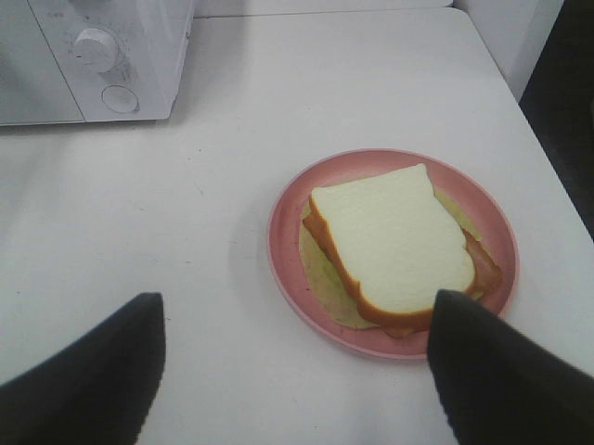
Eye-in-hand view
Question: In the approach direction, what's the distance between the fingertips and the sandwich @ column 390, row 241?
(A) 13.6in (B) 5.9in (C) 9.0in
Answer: (C)

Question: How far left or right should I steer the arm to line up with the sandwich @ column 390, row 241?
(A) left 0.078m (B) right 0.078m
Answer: (B)

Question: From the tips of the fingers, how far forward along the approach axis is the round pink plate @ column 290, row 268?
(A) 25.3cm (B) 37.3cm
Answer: (A)

